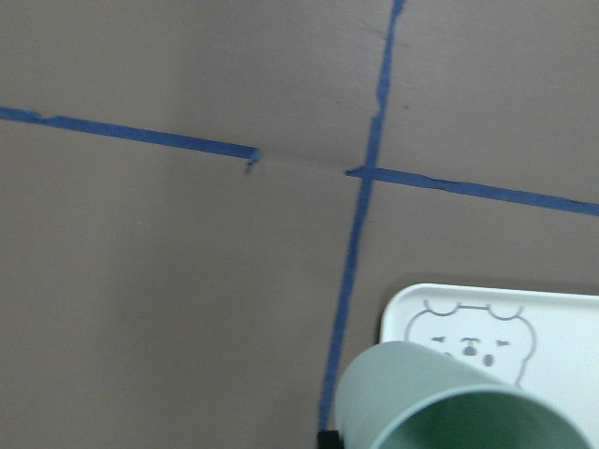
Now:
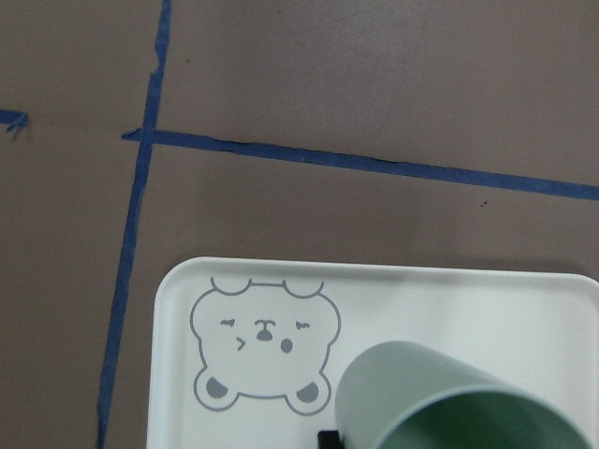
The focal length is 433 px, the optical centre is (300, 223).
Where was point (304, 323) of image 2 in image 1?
[504, 341]
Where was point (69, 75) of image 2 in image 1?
[299, 115]
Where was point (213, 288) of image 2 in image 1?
[426, 309]
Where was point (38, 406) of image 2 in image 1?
[270, 406]
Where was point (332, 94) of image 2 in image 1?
[533, 141]
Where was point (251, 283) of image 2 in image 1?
[459, 306]
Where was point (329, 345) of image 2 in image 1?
[525, 361]
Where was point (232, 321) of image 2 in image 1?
[442, 338]
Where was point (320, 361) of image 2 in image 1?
[516, 374]
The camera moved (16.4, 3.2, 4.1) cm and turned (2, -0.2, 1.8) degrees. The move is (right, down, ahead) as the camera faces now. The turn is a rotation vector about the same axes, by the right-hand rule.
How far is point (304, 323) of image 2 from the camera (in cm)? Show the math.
Match in image 1: (504, 341)
Lens distortion: small
With the camera's turn undone = (504, 341) rotated by (-2, 0.2, -1.8) degrees = (512, 351)
Parallax in x = 512 - 304 = 208 px
Pixels from centre = 512 - 300 = 212 px
Depth = (focal length · move right - pixels from centre · move ahead) / parallax = (433 · 16.4 - 212 · 4.1) / 208 = (7101.2 - 869.2) / 208 = 6232 / 208 = 30.0 cm
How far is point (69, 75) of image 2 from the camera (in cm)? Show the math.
Match in image 1: (299, 115)
Lens distortion: small
With the camera's turn undone = (299, 115) rotated by (-2, 0.2, -1.8) degrees = (297, 131)
Parallax in x = 297 - 69 = 228 px
Pixels from centre = 297 - 300 = -3 px
Depth = (focal length · move right - pixels from centre · move ahead) / parallax = (433 · 16.4 - (-3) · 4.1) / 228 = (7101.2 - (-12.3)) / 228 = 7113.5 / 228 = 31.2 cm
